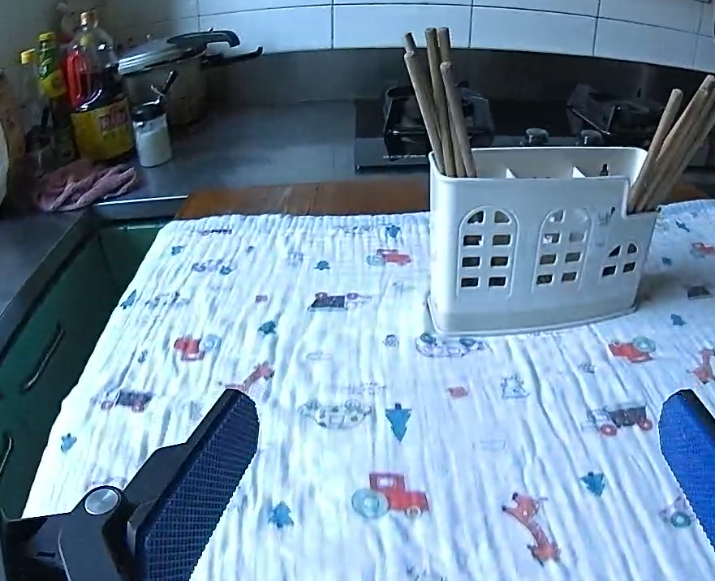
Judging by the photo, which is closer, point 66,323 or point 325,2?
point 66,323

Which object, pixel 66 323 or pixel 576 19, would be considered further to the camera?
pixel 576 19

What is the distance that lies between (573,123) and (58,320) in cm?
102.8

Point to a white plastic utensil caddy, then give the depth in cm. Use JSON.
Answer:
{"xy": [536, 249], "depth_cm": 36.6}

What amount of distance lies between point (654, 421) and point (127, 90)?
0.971m

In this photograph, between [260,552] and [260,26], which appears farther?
[260,26]

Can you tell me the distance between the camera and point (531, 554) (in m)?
0.248

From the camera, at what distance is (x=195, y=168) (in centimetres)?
80.6

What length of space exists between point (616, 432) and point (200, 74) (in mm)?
1026

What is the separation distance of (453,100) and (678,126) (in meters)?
0.158

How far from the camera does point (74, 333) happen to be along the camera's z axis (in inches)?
26.46

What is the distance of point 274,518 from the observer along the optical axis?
0.286 metres

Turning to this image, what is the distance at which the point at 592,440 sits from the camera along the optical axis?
1.007ft

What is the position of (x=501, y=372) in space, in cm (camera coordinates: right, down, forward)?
(11.1, 6.5, 37.5)

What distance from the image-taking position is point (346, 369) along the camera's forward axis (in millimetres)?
394

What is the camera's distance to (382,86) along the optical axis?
43.75 inches

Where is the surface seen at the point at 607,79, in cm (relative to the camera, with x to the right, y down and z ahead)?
(62.0, -54.0, 107.5)

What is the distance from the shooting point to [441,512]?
28.1 centimetres
